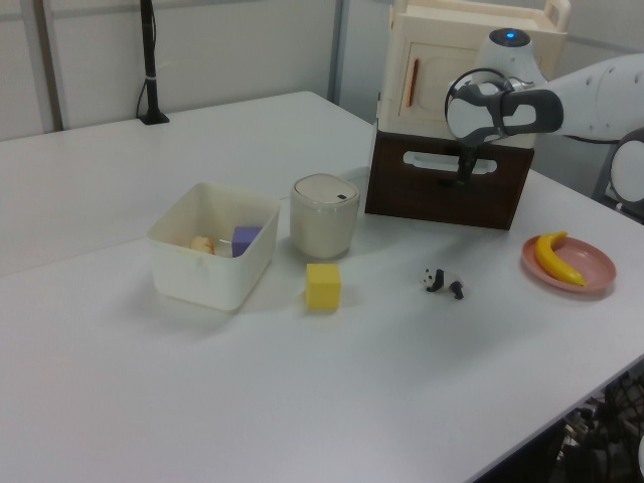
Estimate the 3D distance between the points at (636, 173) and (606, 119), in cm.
15.1
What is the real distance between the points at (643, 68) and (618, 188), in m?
0.16
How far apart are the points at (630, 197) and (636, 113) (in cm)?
12.6
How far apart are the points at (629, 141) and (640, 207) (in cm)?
7.5
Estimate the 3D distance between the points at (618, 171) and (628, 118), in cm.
10.5
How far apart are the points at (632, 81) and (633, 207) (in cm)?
16.5
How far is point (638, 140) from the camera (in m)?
0.67
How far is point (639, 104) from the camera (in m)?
0.73
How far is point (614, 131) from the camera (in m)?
0.79
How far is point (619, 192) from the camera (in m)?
0.70
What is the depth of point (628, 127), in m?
0.76
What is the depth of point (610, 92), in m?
0.77
